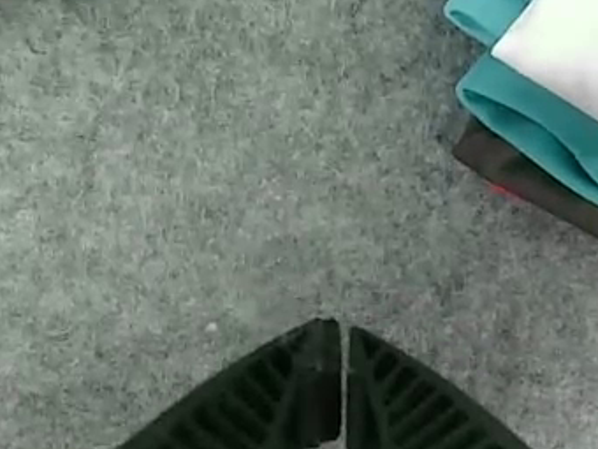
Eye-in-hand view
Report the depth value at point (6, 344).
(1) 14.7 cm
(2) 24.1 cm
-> (2)
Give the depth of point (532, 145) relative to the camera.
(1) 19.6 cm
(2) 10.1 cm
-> (1)
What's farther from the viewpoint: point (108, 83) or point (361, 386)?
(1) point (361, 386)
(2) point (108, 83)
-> (2)
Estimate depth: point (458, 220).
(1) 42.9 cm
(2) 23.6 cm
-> (2)
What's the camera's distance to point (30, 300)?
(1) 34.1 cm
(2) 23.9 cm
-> (2)
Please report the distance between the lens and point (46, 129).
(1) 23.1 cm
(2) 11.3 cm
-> (1)
